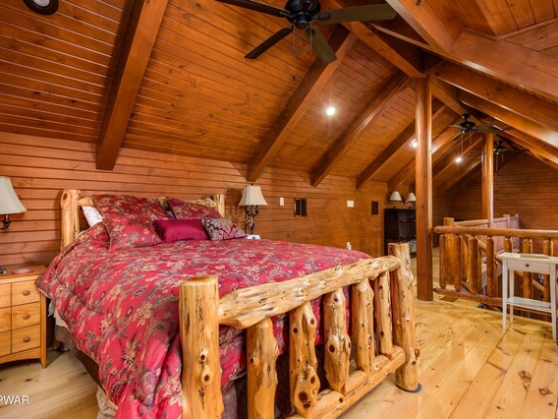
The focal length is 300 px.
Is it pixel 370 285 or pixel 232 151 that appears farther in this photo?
pixel 232 151

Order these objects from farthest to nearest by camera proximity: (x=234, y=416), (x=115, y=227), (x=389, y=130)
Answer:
(x=389, y=130), (x=115, y=227), (x=234, y=416)

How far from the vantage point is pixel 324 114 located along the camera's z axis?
14.2 feet

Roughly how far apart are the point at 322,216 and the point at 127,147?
3467 mm

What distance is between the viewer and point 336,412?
139 cm

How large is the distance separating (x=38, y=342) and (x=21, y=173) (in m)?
1.42

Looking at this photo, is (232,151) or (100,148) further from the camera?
(232,151)

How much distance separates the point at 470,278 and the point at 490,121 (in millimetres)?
3804

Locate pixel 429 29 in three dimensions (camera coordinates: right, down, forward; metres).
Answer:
(1.13, -1.36, 2.27)

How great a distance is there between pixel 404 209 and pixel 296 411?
6.27 metres

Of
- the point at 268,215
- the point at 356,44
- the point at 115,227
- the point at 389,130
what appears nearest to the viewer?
the point at 115,227

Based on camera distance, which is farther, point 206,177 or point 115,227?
point 206,177

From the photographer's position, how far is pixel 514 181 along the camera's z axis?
8567 mm

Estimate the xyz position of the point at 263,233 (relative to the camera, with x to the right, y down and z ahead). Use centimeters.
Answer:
(-23, 36, 449)

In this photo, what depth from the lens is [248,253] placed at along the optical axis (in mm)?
2011

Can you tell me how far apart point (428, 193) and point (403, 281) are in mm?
2102

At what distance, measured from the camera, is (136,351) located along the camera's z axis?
3.27 ft

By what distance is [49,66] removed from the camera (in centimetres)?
231

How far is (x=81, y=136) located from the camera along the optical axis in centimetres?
283

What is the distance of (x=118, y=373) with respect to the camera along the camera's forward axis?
1.00m

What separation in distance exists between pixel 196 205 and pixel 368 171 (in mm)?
4079

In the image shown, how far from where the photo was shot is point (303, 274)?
1.54 meters

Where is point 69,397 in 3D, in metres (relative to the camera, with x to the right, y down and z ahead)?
(-1.26, 1.13, 1.75)
